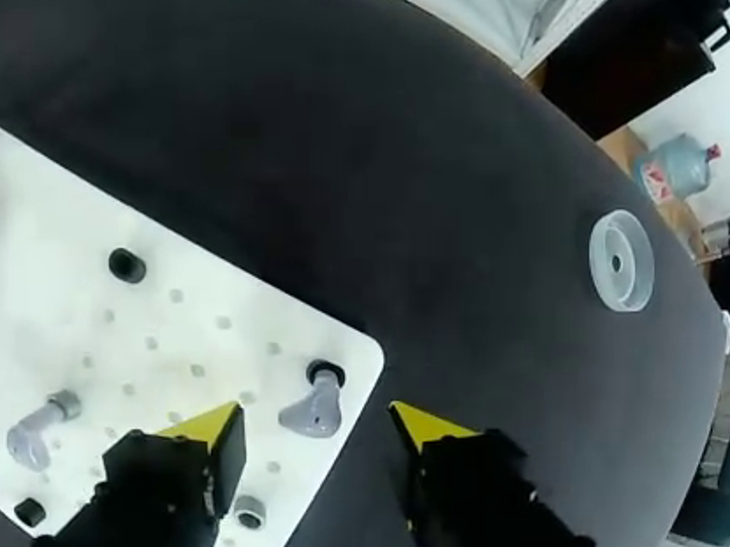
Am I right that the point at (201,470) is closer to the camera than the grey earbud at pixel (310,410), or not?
Yes.
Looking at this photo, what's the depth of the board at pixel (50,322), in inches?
4.1 in.
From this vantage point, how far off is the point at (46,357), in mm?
102 mm.
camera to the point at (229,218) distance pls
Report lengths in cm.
13.7 cm.
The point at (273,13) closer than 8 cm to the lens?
No.
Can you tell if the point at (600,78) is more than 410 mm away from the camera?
Yes.
